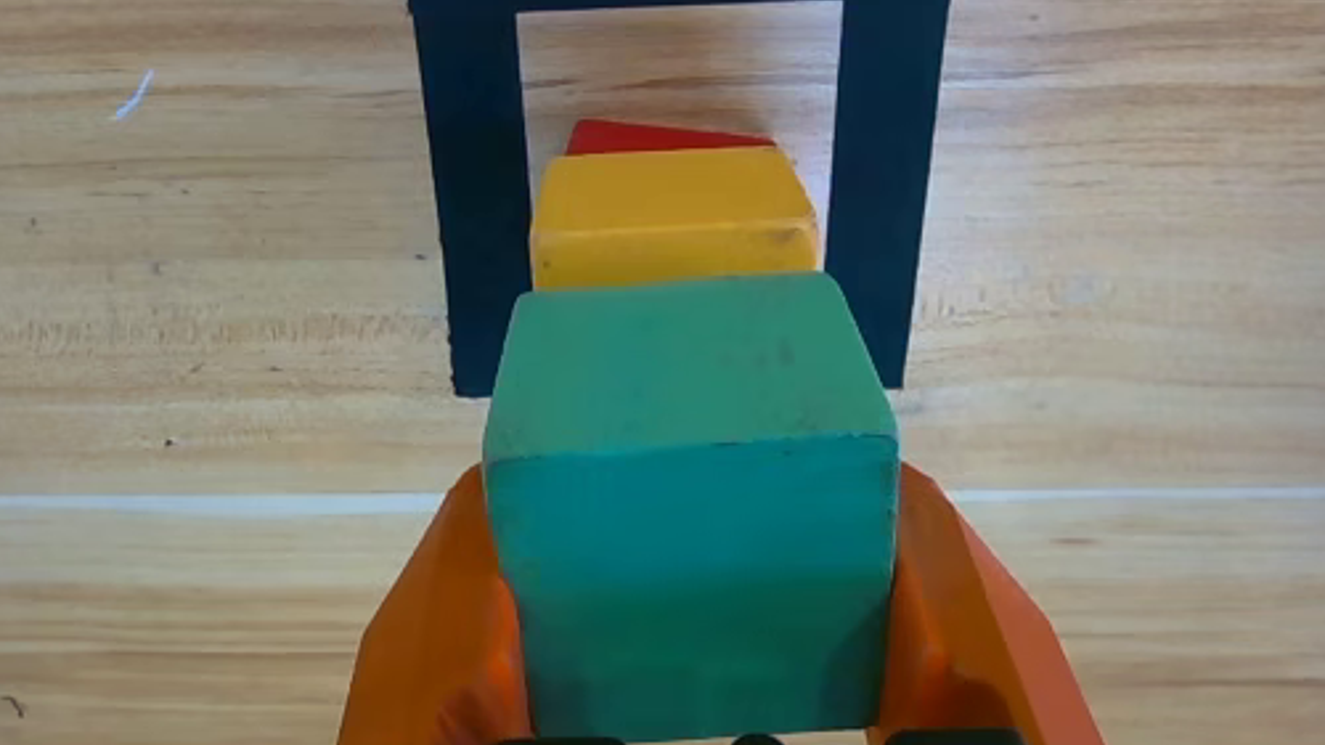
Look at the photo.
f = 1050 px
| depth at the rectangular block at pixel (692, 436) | 10.6cm |
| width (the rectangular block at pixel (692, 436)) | 4.2cm |
